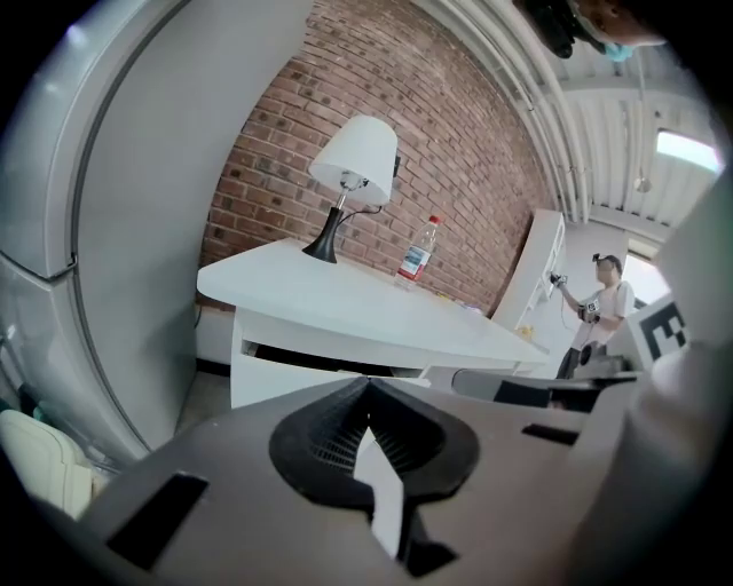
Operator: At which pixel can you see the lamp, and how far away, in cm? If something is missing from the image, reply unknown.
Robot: (354, 172), 30.7 centimeters
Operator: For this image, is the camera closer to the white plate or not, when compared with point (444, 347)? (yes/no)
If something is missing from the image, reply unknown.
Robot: unknown
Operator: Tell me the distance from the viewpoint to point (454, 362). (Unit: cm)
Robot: Around 34.1 centimeters.
